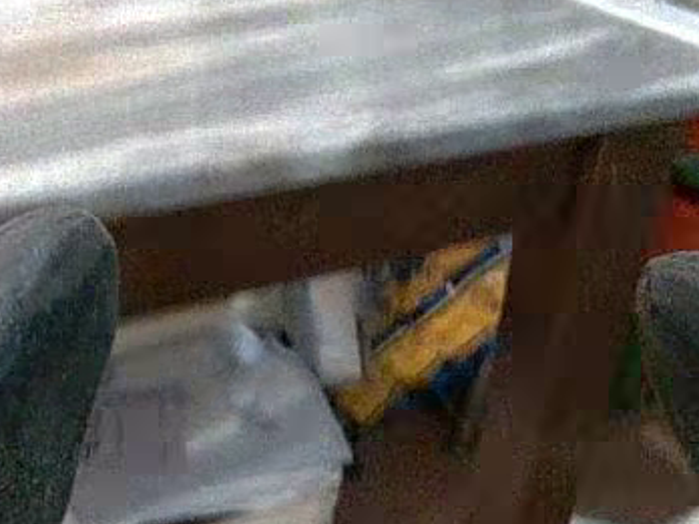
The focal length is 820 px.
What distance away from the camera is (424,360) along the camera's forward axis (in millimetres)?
937

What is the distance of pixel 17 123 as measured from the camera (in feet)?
1.173

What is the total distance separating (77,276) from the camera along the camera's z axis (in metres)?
0.086

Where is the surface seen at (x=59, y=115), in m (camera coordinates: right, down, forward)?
(-0.133, -0.067, 0.365)

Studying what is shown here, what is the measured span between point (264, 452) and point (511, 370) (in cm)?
30.9

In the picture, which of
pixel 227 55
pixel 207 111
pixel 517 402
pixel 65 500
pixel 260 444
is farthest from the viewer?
pixel 260 444

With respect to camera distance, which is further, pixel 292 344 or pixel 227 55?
pixel 292 344

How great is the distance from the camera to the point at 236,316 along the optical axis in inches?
37.83

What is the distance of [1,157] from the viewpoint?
1.084 ft

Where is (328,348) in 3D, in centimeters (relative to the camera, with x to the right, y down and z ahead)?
(-2.4, 9.7, 92.6)

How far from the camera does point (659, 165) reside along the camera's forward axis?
0.482 m

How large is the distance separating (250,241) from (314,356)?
1.879 ft

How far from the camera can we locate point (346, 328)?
933mm

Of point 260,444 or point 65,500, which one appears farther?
point 260,444

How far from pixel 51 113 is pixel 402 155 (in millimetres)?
163

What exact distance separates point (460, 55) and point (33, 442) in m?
0.411

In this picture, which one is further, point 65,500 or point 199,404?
point 199,404

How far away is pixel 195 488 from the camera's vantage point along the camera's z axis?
30.49 inches

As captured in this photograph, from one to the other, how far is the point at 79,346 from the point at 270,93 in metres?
0.324

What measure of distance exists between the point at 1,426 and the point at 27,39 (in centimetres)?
43.5

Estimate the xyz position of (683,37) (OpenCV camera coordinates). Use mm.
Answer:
(213, -144, 516)

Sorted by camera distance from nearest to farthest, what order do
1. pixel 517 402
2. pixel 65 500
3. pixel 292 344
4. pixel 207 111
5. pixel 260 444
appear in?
pixel 65 500 < pixel 207 111 < pixel 517 402 < pixel 260 444 < pixel 292 344

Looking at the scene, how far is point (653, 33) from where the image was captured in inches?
20.11
